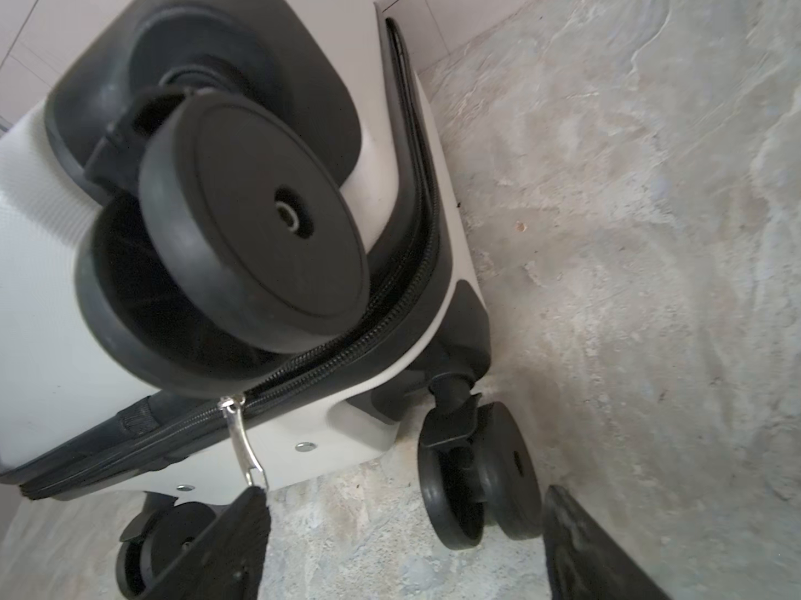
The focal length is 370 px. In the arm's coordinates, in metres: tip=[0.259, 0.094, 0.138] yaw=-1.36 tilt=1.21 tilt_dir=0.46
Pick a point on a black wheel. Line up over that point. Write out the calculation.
Black wheel: at (487, 483)
Spot straight below the gripper: (512, 546)
Gap right in the picture ≈ -0.002 m
Gap up in the picture ≈ 0.021 m
Picture right, in the arm's axes = (cos(yaw), sin(yaw)) = (cos(-1.36), sin(-1.36)) = (0.209, -0.978)
Picture up, in the arm's axes = (-sin(yaw), cos(yaw)) = (0.978, 0.209)
Move = gap right · picture right + gap up · picture up = -0.002 · (0.209, -0.978) + 0.021 · (0.978, 0.209) = (0.020, 0.006) m
New position = tip + move = (0.259, 0.094) + (0.020, 0.006) = (0.279, 0.100) m
Length of the move = √(0.020² + 0.006²) = 0.021 m
Lined up to begin with (within 0.02 m)? 0.021 ≥ 0.02, so no
